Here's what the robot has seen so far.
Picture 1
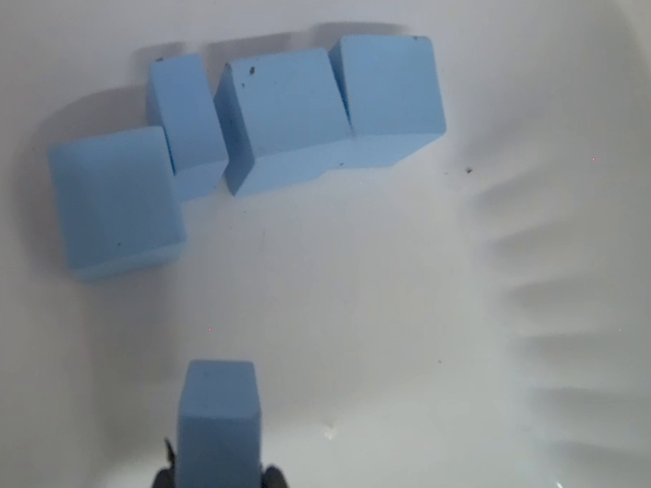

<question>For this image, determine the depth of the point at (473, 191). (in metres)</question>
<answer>The camera is separated from the point at (473, 191) by 0.183 meters.</answer>
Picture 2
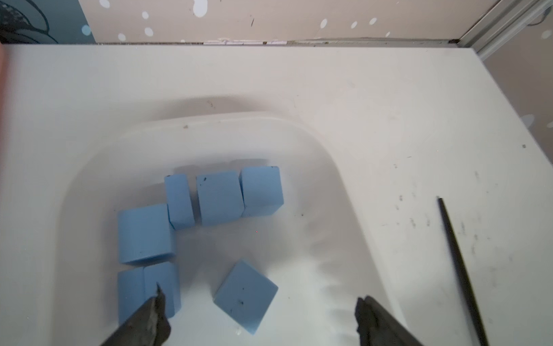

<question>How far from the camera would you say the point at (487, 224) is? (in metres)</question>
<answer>The point at (487, 224) lies at roughly 0.260 meters from the camera.</answer>
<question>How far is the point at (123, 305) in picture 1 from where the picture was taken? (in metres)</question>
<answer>Relative to the camera, the point at (123, 305) in picture 1 sits at a depth of 0.134 meters.</answer>
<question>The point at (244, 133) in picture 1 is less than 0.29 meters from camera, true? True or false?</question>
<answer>true</answer>
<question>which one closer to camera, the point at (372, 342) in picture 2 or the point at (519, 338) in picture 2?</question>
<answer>In the comparison between the point at (372, 342) in picture 2 and the point at (519, 338) in picture 2, the closer to the camera is the point at (372, 342) in picture 2.</answer>
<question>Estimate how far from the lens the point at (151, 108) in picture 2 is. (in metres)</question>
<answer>The estimated depth of the point at (151, 108) in picture 2 from the camera is 0.202 meters.</answer>
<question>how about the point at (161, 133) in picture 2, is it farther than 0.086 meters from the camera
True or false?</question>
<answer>true</answer>
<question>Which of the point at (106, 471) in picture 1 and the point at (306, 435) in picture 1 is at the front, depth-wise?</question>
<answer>The nearer to the camera, of the point at (106, 471) in picture 1 and the point at (306, 435) in picture 1, is the point at (106, 471) in picture 1.</answer>
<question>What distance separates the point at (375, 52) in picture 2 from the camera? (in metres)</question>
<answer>The distance between the lens and the point at (375, 52) in picture 2 is 0.324 meters.</answer>
